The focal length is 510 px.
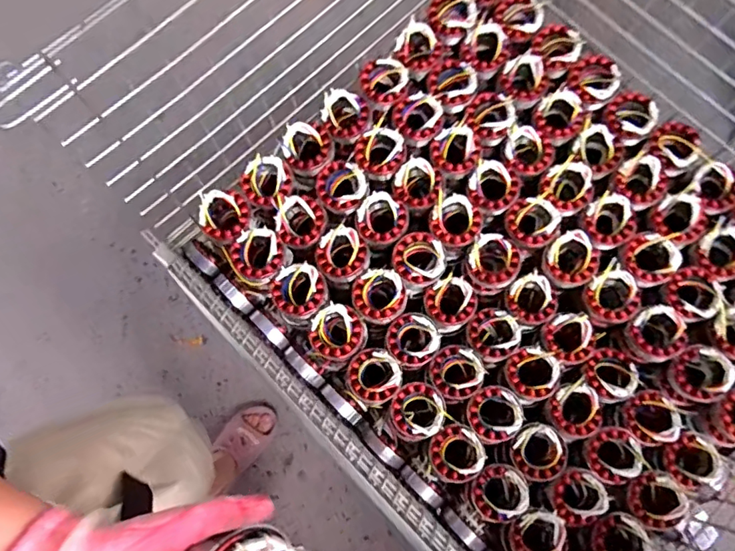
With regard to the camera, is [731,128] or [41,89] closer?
[41,89]

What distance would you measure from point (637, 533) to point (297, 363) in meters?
0.593

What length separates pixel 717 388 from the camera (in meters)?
0.794

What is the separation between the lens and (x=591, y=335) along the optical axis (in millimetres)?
854

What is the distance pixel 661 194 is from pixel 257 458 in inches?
38.94

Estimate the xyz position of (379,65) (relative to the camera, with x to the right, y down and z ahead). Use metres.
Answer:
(0.021, -0.370, 0.929)

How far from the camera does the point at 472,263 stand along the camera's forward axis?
845 millimetres

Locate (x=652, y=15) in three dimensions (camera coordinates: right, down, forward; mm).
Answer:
(441, -402, 815)

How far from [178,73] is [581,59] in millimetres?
686

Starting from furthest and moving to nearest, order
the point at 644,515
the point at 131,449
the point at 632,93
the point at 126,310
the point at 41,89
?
the point at 126,310 > the point at 632,93 > the point at 644,515 > the point at 131,449 > the point at 41,89

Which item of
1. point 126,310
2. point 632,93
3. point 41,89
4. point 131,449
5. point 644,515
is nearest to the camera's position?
point 41,89

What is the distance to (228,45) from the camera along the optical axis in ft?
2.159

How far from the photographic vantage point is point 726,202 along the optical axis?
0.871 m

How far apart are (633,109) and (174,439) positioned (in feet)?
3.050

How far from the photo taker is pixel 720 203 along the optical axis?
0.872 meters

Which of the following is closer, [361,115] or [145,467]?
[145,467]

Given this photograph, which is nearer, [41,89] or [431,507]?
[41,89]

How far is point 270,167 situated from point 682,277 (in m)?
0.707

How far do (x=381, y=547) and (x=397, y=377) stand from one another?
1.860 ft

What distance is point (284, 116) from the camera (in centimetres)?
85.9

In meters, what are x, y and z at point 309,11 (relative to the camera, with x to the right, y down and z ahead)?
(-0.081, -0.364, 0.729)

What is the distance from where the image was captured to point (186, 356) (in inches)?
49.73

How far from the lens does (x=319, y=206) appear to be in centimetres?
87.2
